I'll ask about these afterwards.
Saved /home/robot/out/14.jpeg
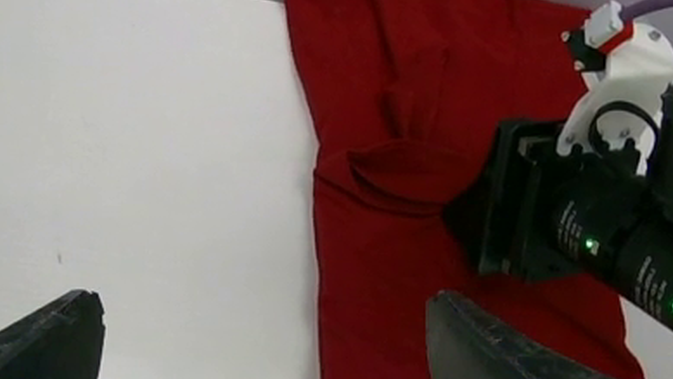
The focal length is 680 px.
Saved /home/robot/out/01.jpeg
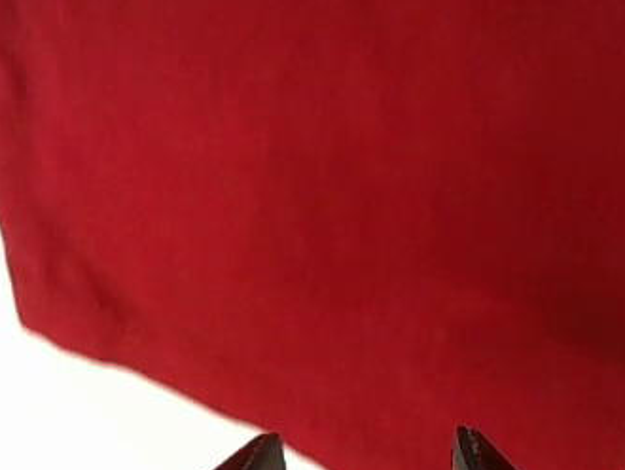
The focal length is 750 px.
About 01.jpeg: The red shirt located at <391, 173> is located 0.065 m from the end effector's fingertips.
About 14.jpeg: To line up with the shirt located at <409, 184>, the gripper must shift right.
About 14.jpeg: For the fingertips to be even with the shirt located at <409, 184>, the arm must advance 0.251 m.
